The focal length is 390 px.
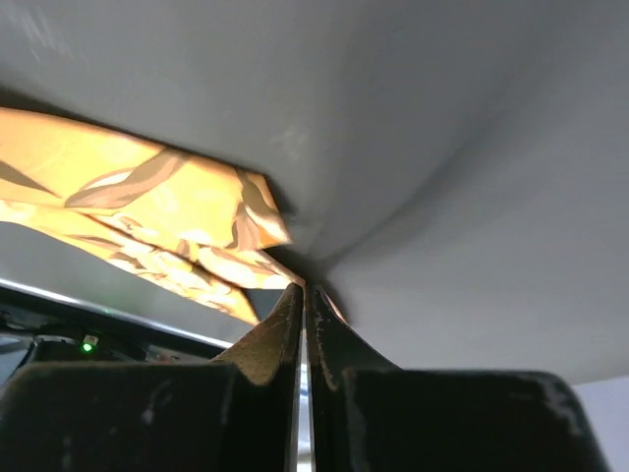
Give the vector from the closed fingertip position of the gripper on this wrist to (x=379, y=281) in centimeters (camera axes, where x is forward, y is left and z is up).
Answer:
(0.4, -3.0, 0.3)

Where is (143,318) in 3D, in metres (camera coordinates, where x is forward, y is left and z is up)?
(0.231, 0.103, -0.047)

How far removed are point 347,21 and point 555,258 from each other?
10.1cm

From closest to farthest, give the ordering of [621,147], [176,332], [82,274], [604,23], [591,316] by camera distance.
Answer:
[604,23] → [621,147] → [591,316] → [82,274] → [176,332]

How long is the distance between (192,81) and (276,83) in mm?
20

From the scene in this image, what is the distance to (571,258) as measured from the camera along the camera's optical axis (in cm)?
12.3

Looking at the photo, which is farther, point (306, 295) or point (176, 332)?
point (176, 332)

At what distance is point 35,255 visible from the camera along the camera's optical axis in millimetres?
176

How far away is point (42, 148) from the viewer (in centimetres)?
10.3

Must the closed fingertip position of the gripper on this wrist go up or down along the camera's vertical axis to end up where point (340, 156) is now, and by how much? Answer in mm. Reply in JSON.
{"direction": "up", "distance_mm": 42}

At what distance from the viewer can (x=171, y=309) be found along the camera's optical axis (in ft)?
0.69

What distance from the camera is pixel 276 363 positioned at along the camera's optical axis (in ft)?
0.25

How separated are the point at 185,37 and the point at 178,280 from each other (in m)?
0.10

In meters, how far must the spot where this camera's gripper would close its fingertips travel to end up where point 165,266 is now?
0.06

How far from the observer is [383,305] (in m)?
0.17

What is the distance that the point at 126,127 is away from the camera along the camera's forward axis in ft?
0.34

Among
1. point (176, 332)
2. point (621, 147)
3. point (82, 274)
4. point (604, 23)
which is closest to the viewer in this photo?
point (604, 23)

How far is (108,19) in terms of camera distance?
0.259 feet

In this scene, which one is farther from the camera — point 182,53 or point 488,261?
point 488,261

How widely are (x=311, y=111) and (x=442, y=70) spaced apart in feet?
0.10

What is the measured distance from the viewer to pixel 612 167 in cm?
9.2

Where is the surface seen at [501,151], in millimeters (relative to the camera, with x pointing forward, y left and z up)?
(93, -45, 21)

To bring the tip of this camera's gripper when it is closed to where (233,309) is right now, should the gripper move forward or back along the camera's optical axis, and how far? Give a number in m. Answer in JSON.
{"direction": "forward", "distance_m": 0.032}

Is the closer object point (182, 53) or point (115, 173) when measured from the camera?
point (182, 53)

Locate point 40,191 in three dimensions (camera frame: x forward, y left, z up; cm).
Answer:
(11.3, 8.1, 1.4)

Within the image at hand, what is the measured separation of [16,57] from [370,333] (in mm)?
174
